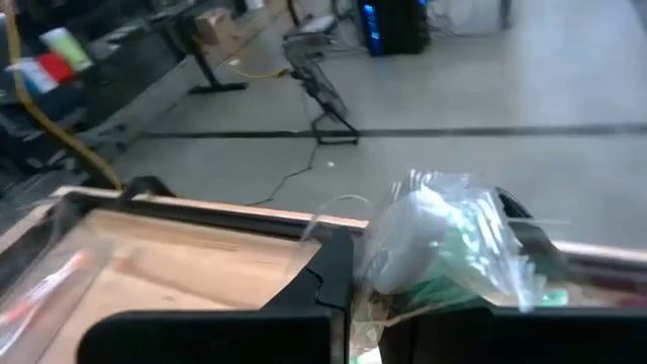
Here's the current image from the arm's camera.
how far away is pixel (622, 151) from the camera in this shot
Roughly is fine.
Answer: 5 ft
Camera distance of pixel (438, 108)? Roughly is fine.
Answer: 7 ft
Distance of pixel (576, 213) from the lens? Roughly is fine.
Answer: 4 ft
